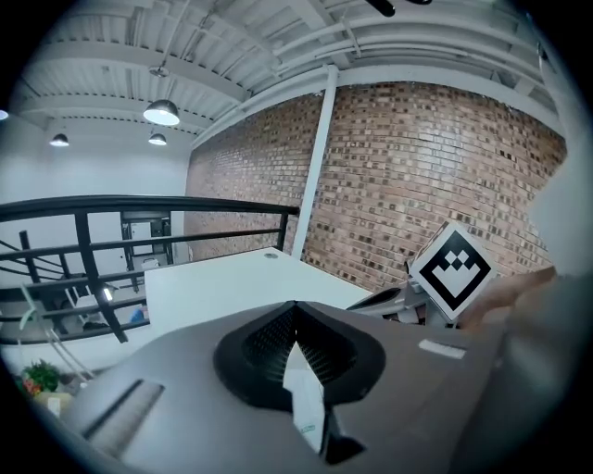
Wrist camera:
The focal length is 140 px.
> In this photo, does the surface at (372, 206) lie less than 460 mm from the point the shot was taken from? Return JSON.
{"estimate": false}
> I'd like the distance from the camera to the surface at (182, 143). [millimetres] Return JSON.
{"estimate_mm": 3795}
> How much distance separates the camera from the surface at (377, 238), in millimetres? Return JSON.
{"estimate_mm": 1033}
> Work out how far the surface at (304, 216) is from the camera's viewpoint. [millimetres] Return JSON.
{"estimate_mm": 1236}
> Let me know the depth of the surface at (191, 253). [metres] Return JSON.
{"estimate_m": 4.522}
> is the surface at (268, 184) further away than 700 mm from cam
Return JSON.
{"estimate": true}
